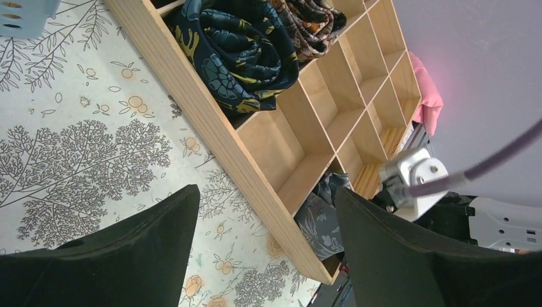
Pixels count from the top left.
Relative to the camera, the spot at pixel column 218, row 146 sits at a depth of 26.6 centimetres.
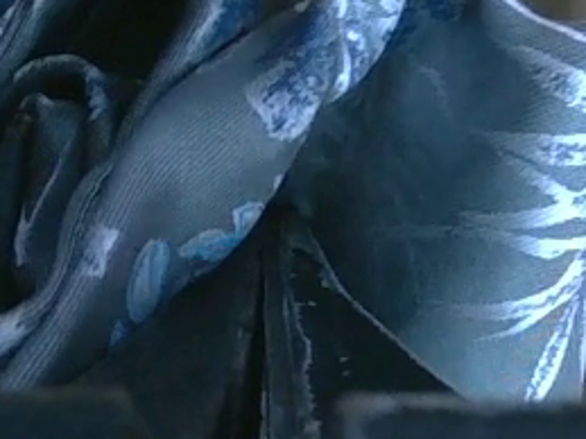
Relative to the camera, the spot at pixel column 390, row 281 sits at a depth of 11.4 centimetres.
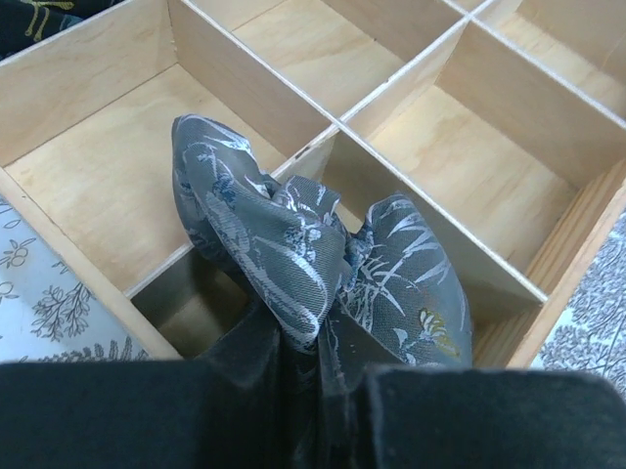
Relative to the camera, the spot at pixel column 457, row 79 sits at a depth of 23.7 centimetres.
